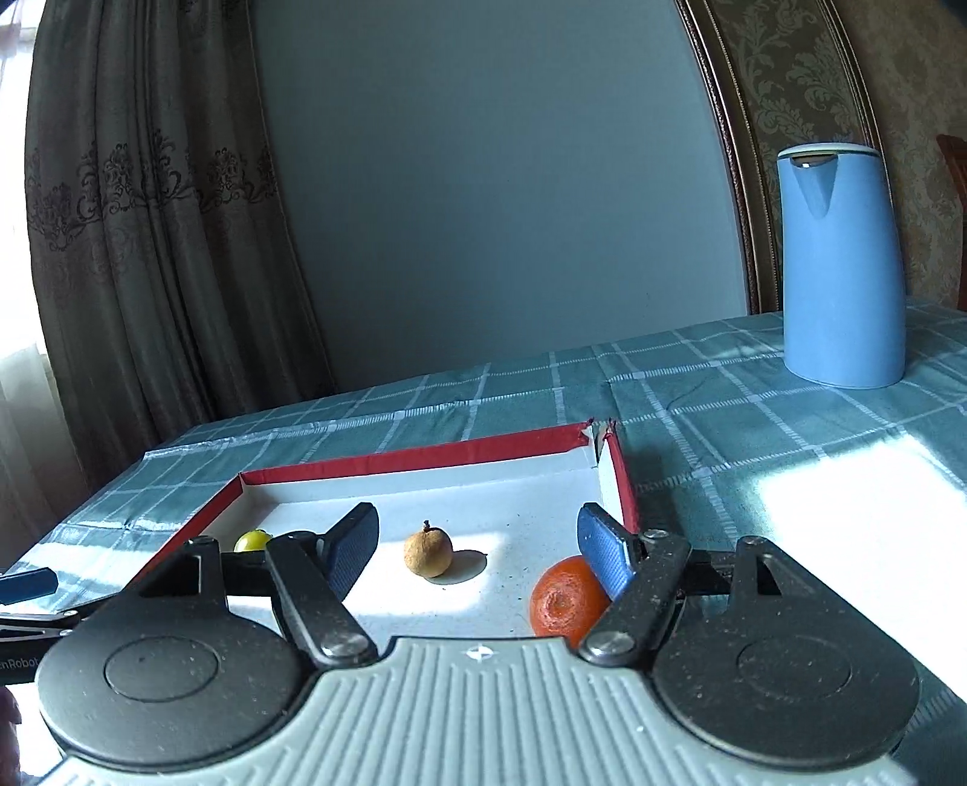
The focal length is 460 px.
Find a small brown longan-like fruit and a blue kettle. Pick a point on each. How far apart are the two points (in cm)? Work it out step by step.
Small brown longan-like fruit: at (428, 549), depth ≈ 24.2 cm
Blue kettle: at (844, 293), depth ≈ 30.1 cm
Difference across the image ≈ 40.2 cm
Depth difference = 30.1 − 24.2 = 5.9 cm
Total distance = √(difference across the image² + depth difference²) = √(40.2² + 5.9²) = 40.6 cm
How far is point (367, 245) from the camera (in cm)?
120.3
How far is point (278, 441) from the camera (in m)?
0.529
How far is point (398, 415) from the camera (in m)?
0.515
